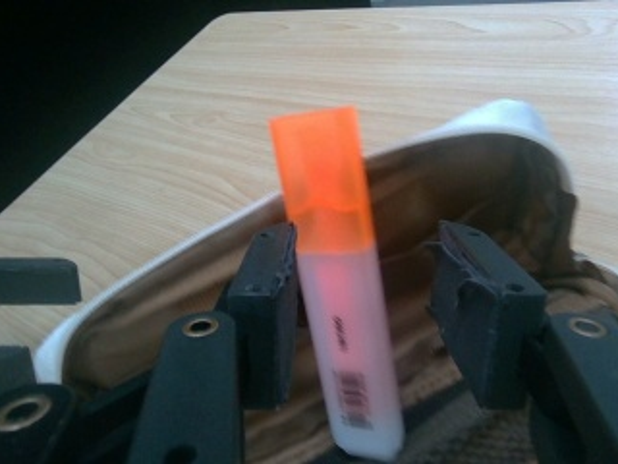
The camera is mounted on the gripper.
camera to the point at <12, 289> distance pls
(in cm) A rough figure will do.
~22 centimetres
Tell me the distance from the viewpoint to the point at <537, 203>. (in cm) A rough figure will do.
~18 centimetres
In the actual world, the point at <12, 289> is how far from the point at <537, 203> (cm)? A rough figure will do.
~26 centimetres
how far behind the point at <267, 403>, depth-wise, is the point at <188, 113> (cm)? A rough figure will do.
~37 centimetres
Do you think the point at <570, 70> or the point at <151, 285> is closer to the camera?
the point at <151, 285>
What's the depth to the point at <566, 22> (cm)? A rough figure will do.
~33 centimetres
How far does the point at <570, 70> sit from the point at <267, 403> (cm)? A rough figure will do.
~33 centimetres
